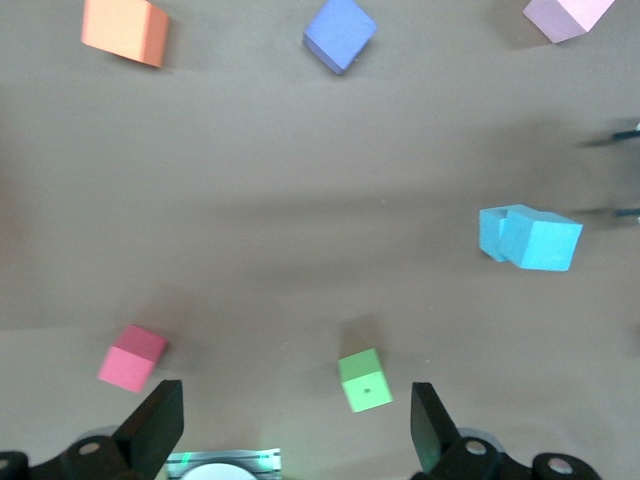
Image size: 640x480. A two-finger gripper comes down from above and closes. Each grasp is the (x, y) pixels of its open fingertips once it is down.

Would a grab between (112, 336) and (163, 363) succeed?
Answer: Yes

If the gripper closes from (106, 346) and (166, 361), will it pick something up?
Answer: Yes

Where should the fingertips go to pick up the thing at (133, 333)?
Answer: [[107, 346], [161, 368]]

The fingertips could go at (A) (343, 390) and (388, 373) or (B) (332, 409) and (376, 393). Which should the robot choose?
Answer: A

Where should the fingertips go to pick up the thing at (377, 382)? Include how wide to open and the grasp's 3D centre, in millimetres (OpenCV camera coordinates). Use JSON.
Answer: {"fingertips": [[340, 387], [389, 371]], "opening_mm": 80, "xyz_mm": [64, 209, 597]}

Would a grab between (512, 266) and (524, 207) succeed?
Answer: Yes

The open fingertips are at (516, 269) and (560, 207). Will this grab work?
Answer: Yes

